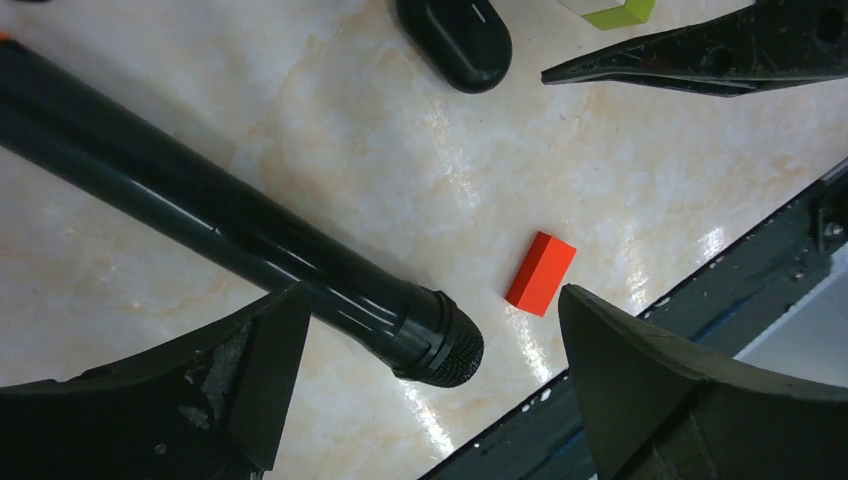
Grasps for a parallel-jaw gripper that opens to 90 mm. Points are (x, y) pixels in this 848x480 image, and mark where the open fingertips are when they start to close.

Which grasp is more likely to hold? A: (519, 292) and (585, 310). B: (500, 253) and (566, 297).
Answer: B

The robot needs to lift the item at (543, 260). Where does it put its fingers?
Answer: [[513, 333], [563, 209]]

